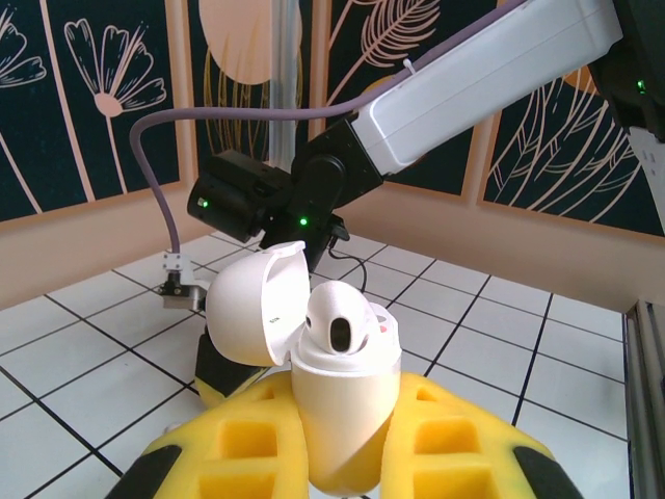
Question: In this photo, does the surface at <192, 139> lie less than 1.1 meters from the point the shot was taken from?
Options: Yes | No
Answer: Yes

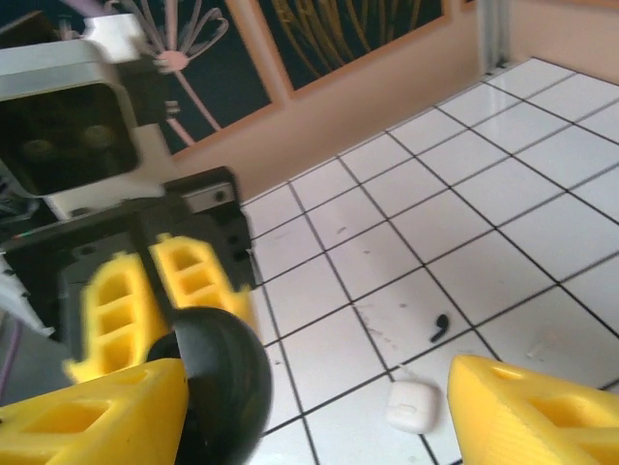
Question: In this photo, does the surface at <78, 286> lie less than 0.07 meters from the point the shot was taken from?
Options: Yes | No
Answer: No

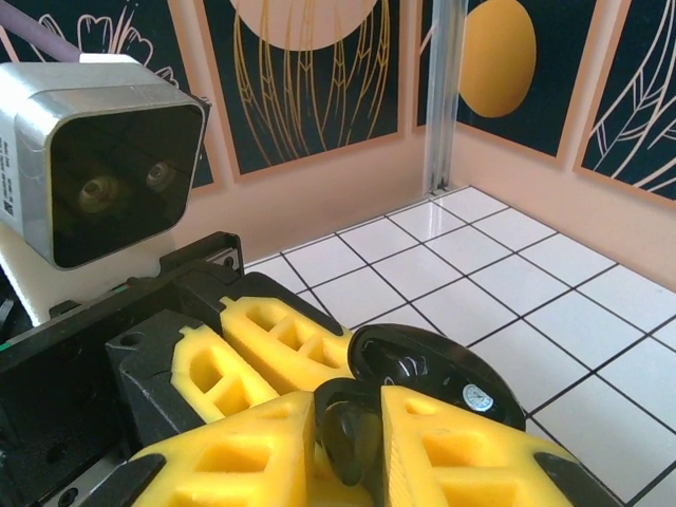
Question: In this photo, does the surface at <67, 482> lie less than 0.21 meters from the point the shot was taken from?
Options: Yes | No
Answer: Yes

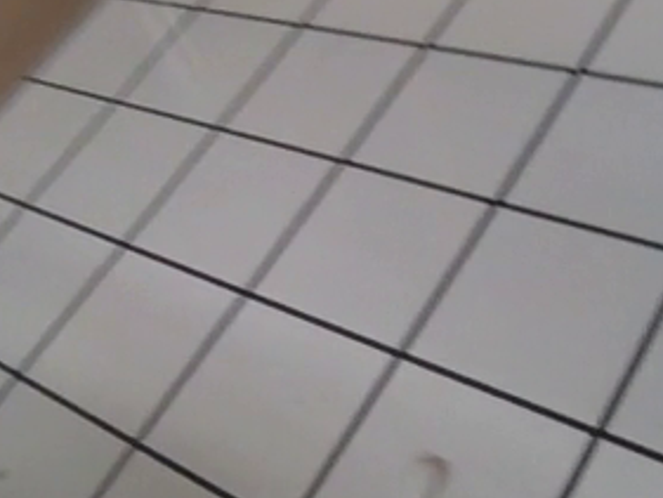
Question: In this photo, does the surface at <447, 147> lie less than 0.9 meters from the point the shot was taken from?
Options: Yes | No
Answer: Yes

